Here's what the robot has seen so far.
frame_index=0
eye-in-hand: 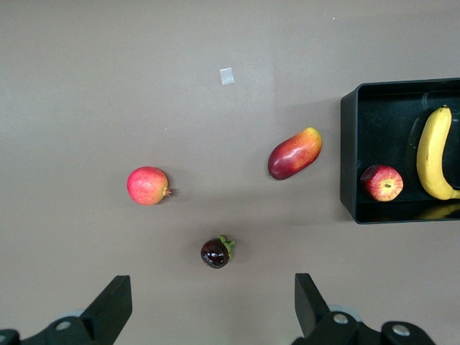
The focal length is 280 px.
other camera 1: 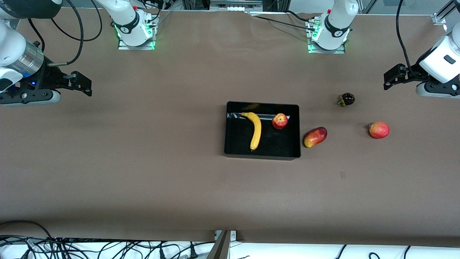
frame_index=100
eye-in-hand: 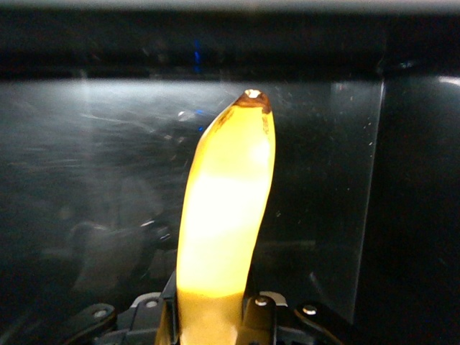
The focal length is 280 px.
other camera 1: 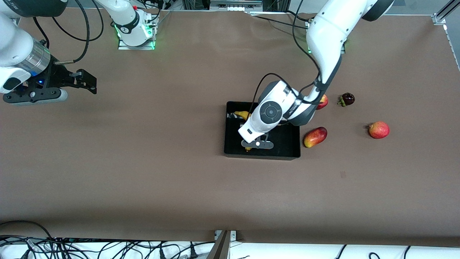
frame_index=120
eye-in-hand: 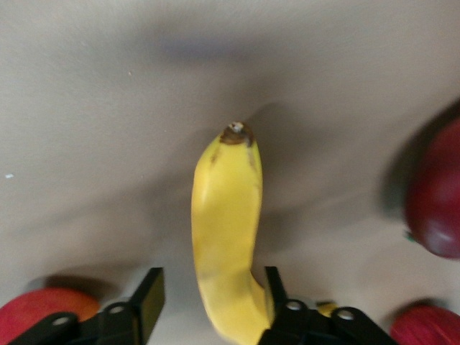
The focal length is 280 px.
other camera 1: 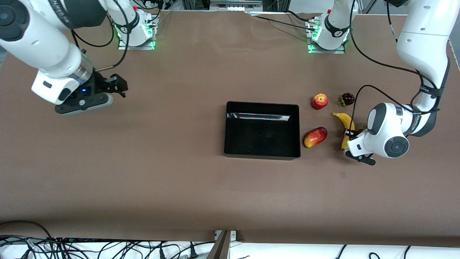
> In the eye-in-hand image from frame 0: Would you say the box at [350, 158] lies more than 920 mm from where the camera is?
no
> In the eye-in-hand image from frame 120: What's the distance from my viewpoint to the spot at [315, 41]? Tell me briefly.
The spot at [315, 41] sits about 125 mm away.
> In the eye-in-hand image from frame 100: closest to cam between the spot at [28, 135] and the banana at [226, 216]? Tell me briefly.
The banana at [226, 216], by the look of it.
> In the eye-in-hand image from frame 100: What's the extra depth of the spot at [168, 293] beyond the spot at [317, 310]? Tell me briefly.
Looks like 21 mm.
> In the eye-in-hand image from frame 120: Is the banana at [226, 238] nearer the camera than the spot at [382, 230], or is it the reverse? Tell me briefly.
Closer: the banana at [226, 238]
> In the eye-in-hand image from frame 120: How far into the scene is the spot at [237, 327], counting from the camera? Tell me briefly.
178 mm from the camera.
